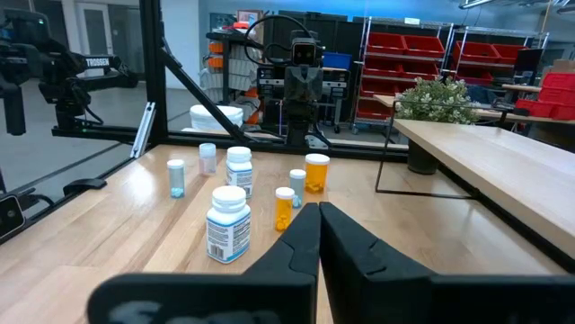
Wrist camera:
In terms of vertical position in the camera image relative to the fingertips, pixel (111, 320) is further down.
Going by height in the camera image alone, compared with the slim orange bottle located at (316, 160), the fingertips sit lower.
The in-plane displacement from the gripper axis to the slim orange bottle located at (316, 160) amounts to 4 cm right and 13 cm down.
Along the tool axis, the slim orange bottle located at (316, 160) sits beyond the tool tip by 41 cm.
